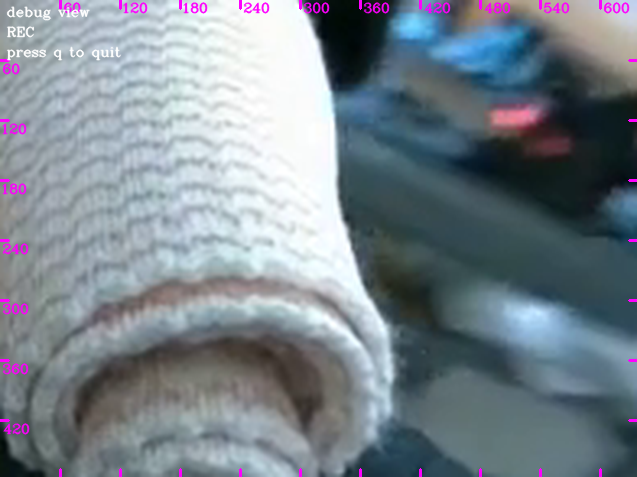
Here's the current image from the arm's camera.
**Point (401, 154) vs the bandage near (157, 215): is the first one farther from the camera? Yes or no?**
yes

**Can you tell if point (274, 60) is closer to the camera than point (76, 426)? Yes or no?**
no

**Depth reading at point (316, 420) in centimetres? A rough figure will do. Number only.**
8

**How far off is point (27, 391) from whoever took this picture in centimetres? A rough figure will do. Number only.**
8

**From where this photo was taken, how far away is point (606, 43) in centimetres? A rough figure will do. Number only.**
132

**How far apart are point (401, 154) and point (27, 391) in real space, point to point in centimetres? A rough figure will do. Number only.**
140

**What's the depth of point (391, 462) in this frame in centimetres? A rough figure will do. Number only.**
8

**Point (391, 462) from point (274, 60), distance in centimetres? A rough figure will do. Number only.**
4

